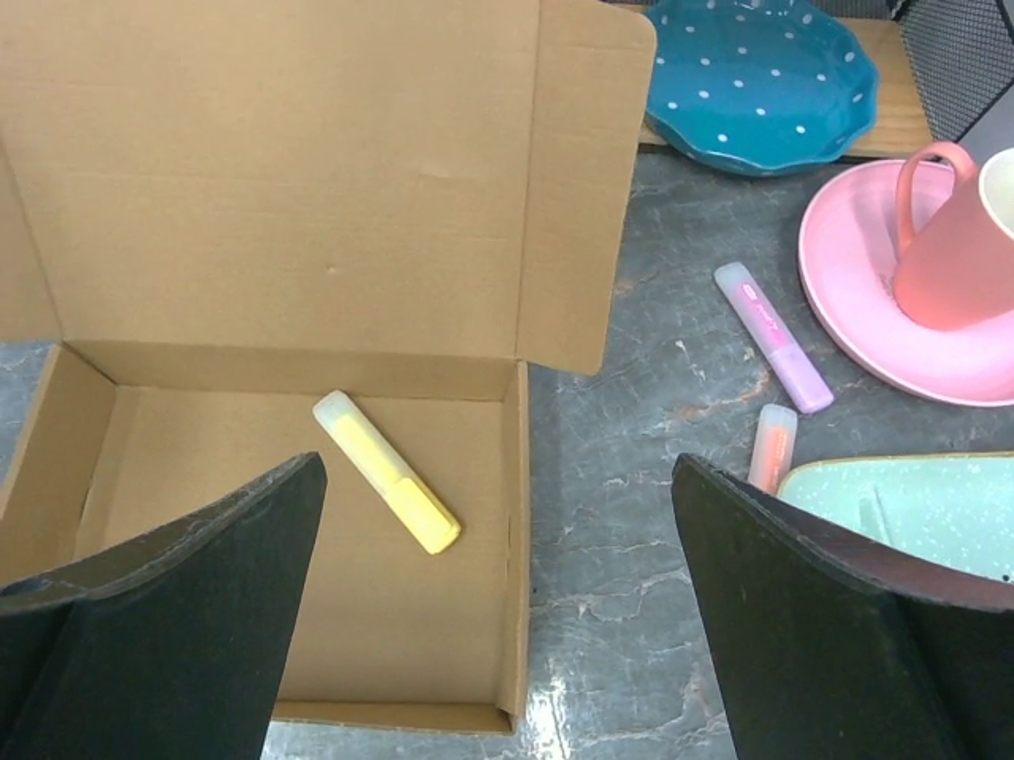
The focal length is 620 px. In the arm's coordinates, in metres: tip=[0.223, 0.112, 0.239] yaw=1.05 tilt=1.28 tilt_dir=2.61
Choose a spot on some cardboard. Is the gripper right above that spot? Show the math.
Cardboard: pixel (273, 205)
Spot straight below the gripper: (489, 576)
Offset right in the picture: about -0.106 m
Offset up in the picture: about 0.159 m
Picture right, in the arm's axes = (cos(yaw), sin(yaw)) = (cos(1.05), sin(1.05)) = (0.498, 0.867)
Picture up, in the arm's axes = (-sin(yaw), cos(yaw)) = (-0.867, 0.498)
Move = offset right * picture right + offset up * picture up = -0.106 * (0.498, 0.867) + 0.159 * (-0.867, 0.498) = (-0.191, -0.013) m
New position = tip + move = (0.223, 0.112) + (-0.191, -0.013) = (0.032, 0.099) m
Length of the move = sqrt((-0.191)^2 + (-0.013)^2) = 0.191 m
Lined up (within 0.02 m)? 0.191 >= 0.02, so no
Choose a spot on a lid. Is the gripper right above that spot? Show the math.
Lid: pixel (322, 174)
Spot straight below the gripper: (489, 576)
Offset right in the picture: about -0.080 m
Offset up in the picture: about 0.166 m
Picture right, in the arm's axes = (cos(yaw), sin(yaw)) = (cos(1.05), sin(1.05)) = (0.498, 0.867)
Picture up, in the arm's axes = (-sin(yaw), cos(yaw)) = (-0.867, 0.498)
Move = offset right * picture right + offset up * picture up = -0.080 * (0.498, 0.867) + 0.166 * (-0.867, 0.498) = (-0.184, 0.013) m
New position = tip + move = (0.223, 0.112) + (-0.184, 0.013) = (0.039, 0.125) m
Length of the move = sqrt((-0.184)^2 + 0.013^2) = 0.184 m
Lined up (within 0.02 m)? 0.184 >= 0.02, so no
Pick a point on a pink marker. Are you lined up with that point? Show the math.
Pink marker: pixel (800, 379)
Spot straight below the gripper: (489, 576)
Offset right in the picture: about 0.201 m
Offset up in the picture: about 0.119 m
Picture right, in the arm's axes = (cos(yaw), sin(yaw)) = (cos(1.05), sin(1.05)) = (0.498, 0.867)
Picture up, in the arm's axes = (-sin(yaw), cos(yaw)) = (-0.867, 0.498)
Move = offset right * picture right + offset up * picture up = 0.201 * (0.498, 0.867) + 0.119 * (-0.867, 0.498) = (-0.003, 0.234) m
New position = tip + move = (0.223, 0.112) + (-0.003, 0.234) = (0.220, 0.346) m
Length of the move = sqrt((-0.003)^2 + 0.234^2) = 0.234 m
Lined up (within 0.02 m)? 0.234 >= 0.02, so no
